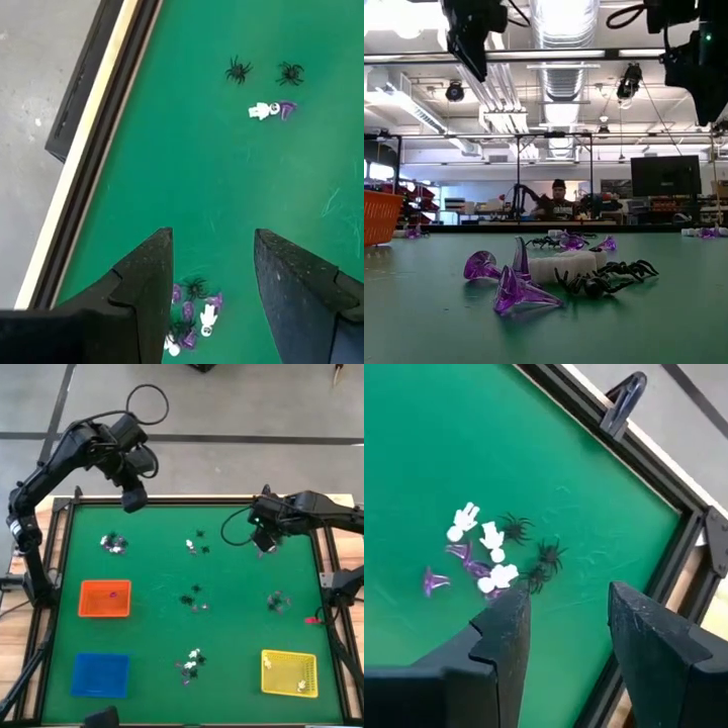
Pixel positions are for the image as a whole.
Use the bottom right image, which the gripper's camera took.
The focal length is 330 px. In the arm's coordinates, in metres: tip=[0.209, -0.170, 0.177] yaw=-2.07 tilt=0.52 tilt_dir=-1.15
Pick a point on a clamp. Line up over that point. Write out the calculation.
Clamp: pixel (623, 400)
Where the gripper would land: (485, 575)
Gap right in the picture ≈ 0.127 m
Gap up in the picture ≈ 0.167 m
Picture right, in the arm's axes = (cos(yaw), sin(yaw)) = (cos(-2.07), sin(-2.07)) = (-0.479, -0.878)
Picture up, in the arm's axes = (-sin(yaw), cos(yaw)) = (0.878, -0.479)
Move = gap right · picture right + gap up · picture up = 0.127 · (-0.479, -0.878) + 0.167 · (0.878, -0.479) = (0.086, -0.191) m
New position = tip + move = (0.209, -0.170) + (0.086, -0.191) = (0.295, -0.361) m
Distance to move = √(0.086² + (-0.191)²) = 0.209 m
Lined up before moving (within 0.02 m)? 0.209 ≥ 0.02, so no
